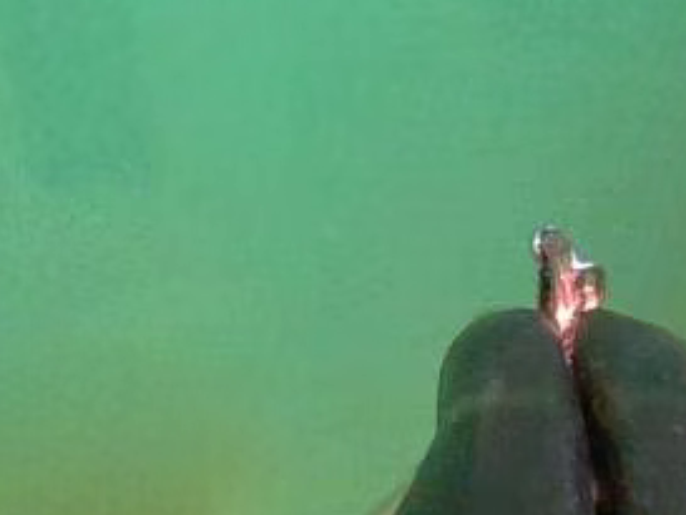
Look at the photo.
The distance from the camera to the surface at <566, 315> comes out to 94 mm.
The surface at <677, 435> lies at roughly 70 mm from the camera.
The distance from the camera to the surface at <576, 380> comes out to 81 mm.
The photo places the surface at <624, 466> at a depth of 68 mm.
